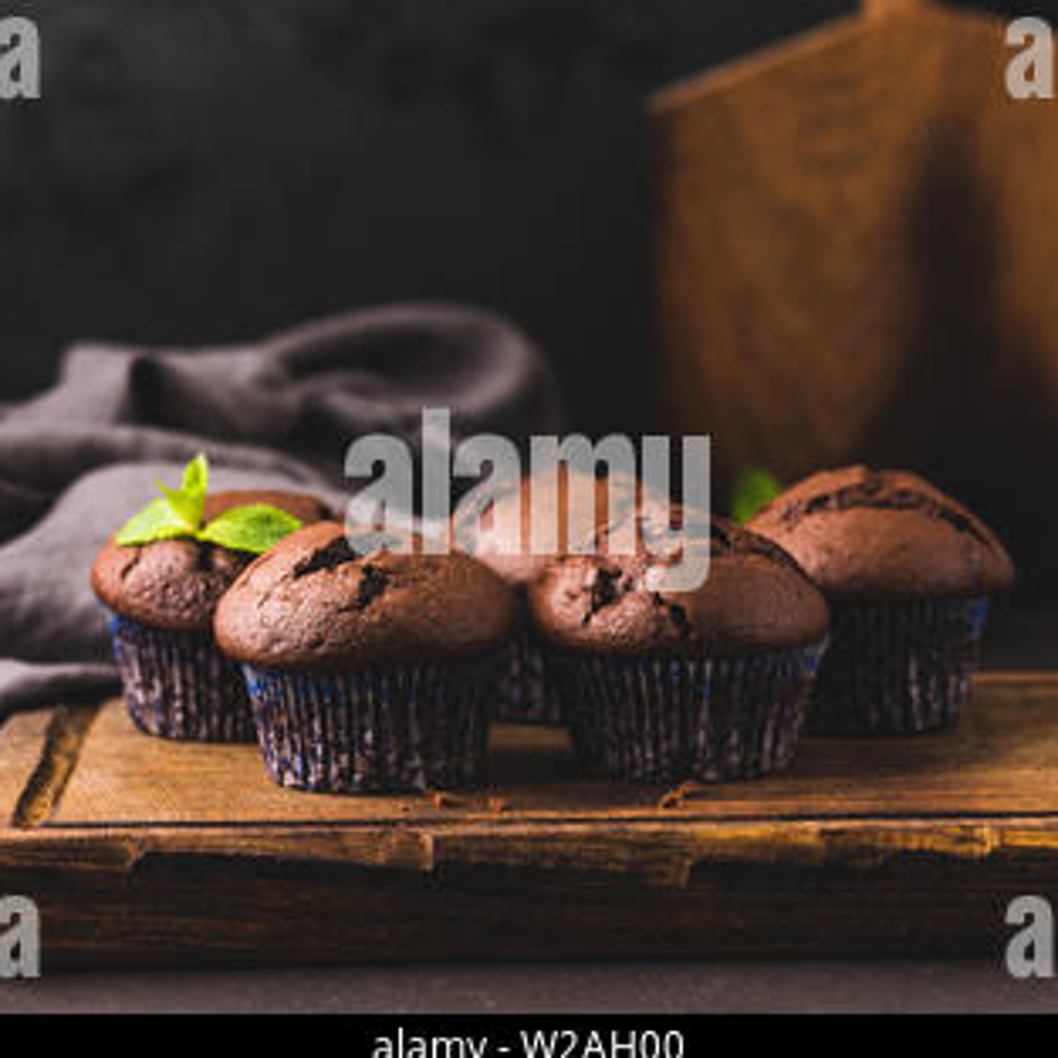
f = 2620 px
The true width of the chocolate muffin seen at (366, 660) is 6.7 centimetres.
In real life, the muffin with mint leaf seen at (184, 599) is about 7.2 centimetres long.
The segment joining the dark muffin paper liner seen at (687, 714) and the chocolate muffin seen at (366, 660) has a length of 7.8 centimetres.
